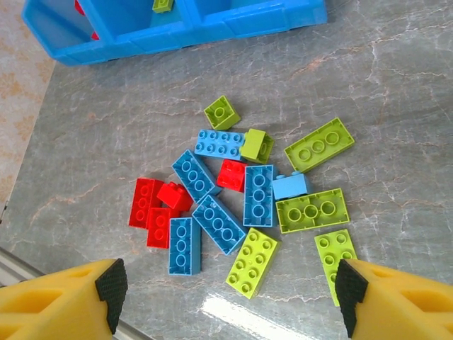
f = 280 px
lateral correction for the light blue lego at (x=194, y=173) = left
distance, fingertips to the yellow-green lego at (x=258, y=249) (mm) = 195
the light blue lego at (x=194, y=173) depth (mm) = 337
the small blue brick at (x=221, y=224) sideways correction (mm) = 10 to the left
axial distance tip to the small blue brick at (x=221, y=224) (mm) = 184
